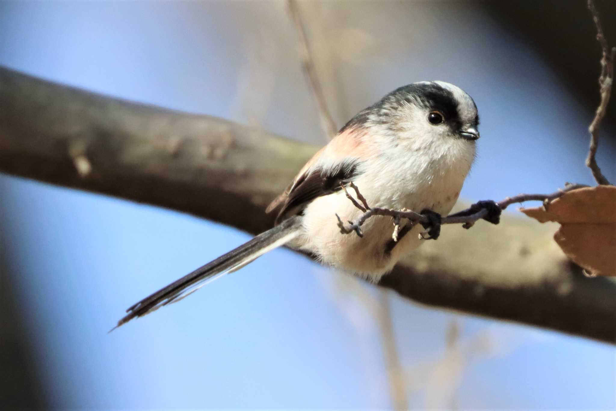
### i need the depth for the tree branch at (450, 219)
Roughly 23 cm.

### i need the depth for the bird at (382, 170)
Roughly 27 cm.

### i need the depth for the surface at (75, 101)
Roughly 34 cm.

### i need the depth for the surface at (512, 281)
Roughly 33 cm.

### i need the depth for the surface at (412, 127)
Roughly 28 cm.

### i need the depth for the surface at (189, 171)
Roughly 33 cm.

